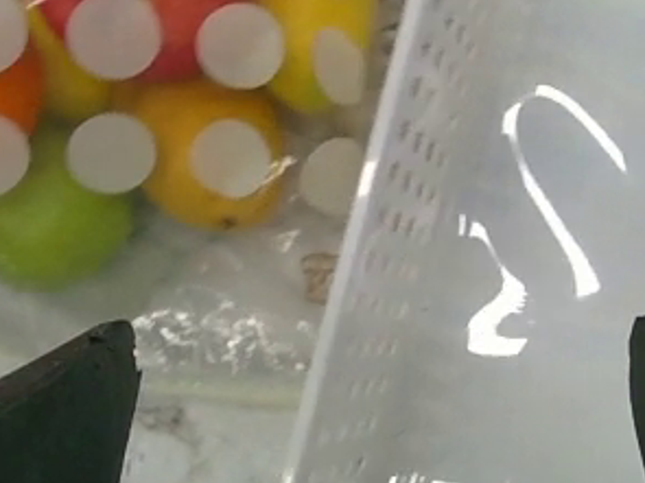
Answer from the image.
Q: Of the point at column 138, row 42 and the point at column 523, row 49, which one is farther from the camera?
A: point at column 523, row 49
Q: Of the point at column 18, row 355 and the point at column 453, row 180, which one is farther from the camera?
A: point at column 18, row 355
Q: Of the point at column 221, row 119 and the point at column 191, row 283, which one is farther from the camera?
A: point at column 191, row 283
Q: Work out how far the point at column 243, row 250 is from the camera's viewpoint. Give it in millimeters. Roughly is fine.
A: 378
Q: Say how far the point at column 453, row 180 is from the point at column 221, row 119. Give it in millimeters. Roughly is fine.
A: 96
